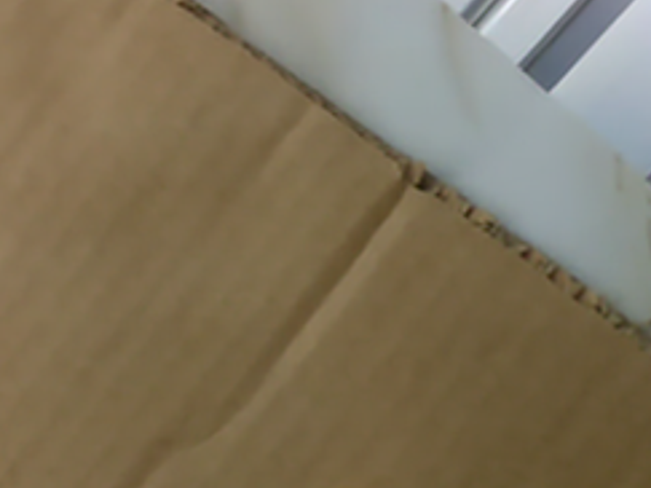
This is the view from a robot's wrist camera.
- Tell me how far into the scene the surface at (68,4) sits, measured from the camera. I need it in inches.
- Roughly 11.7 inches
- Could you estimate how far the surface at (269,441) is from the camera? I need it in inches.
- Roughly 11.2 inches
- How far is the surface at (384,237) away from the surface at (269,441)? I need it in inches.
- Roughly 2.2 inches
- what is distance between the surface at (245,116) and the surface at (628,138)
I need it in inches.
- Roughly 3.6 inches
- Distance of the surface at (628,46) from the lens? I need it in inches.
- Roughly 11.3 inches
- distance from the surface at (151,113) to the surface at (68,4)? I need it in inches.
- Roughly 1.3 inches
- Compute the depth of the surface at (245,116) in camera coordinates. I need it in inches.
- Roughly 11.4 inches
